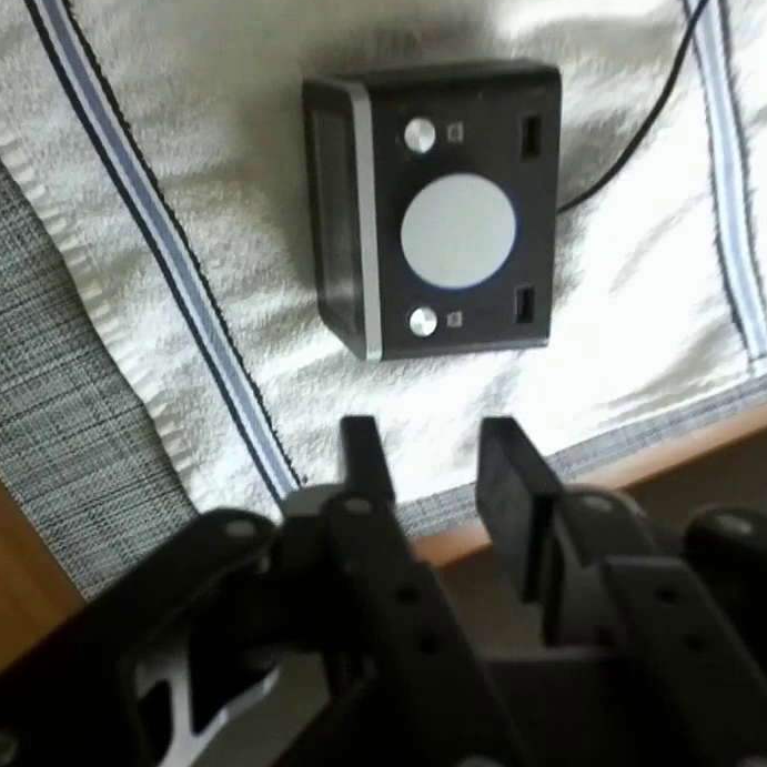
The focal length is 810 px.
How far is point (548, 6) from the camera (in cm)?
30.9
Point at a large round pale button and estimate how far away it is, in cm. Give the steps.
Location: (458, 232)
Opposite edges: (411, 269), (504, 193)
Apparent size = √((504 − 411)² + (269 − 193)²) = 120 px
True size ≈ 4.0 cm
Distance from the camera = focal length × true size ÷ apparent size = 810 × 4.0 ÷ 120 = 27.0 cm
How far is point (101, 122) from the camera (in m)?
0.326
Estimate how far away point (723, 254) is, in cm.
35.4
